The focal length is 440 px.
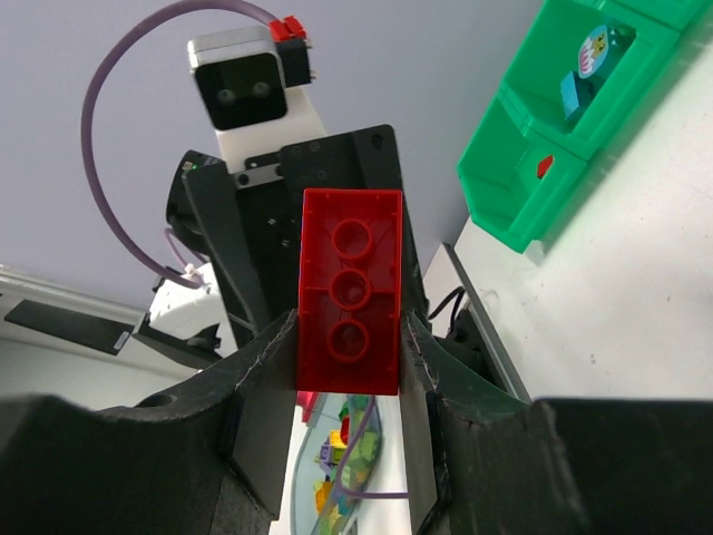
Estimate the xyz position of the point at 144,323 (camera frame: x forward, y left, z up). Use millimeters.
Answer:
(496, 253, -67)

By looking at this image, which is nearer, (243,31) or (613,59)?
(243,31)

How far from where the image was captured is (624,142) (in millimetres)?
414

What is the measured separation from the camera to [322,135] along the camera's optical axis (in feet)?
0.784

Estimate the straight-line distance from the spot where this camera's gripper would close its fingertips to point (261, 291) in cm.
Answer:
6.4

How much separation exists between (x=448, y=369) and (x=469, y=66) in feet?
2.220

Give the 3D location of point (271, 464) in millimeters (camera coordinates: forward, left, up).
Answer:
(105, 23, -48)

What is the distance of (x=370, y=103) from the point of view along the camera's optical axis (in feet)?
2.269

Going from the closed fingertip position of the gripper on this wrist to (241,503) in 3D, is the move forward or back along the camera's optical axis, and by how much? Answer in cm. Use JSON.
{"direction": "back", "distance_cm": 6.2}

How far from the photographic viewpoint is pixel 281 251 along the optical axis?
208mm

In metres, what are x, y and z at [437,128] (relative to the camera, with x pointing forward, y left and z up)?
(0.712, -0.117, 0.223)

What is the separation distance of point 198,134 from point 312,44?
223 millimetres

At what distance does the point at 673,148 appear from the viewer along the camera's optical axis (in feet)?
1.168

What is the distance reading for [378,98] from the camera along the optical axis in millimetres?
689

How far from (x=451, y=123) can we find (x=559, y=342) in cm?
42.0

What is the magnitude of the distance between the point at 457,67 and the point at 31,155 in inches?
27.08

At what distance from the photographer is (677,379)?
297 mm

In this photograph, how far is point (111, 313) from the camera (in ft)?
2.624

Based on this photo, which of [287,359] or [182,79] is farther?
[182,79]

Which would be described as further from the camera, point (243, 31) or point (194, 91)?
point (194, 91)

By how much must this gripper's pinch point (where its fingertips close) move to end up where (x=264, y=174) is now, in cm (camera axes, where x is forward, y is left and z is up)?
(6.8, 4.5, 6.4)

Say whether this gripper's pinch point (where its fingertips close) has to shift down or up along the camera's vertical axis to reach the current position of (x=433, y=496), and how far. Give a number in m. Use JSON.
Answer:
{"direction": "down", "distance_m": 0.020}

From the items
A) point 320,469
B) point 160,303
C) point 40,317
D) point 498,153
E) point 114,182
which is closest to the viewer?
point 160,303

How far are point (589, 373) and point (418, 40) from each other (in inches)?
20.67

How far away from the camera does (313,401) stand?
4.730 feet

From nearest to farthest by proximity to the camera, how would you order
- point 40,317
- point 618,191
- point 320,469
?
1. point 618,191
2. point 40,317
3. point 320,469

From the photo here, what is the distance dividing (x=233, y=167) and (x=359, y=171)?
68 mm
